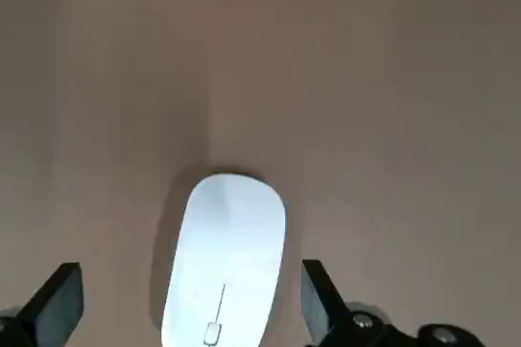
Operator: how far forward along the tool axis is the mouse relative to the finger tips
A. 3.7 centimetres
B. 2.2 centimetres
C. 6.1 centimetres
Robot: A. 3.7 centimetres
Operator: Sideways distance, fingertips to the mouse?
Robot: right: 1.5 centimetres
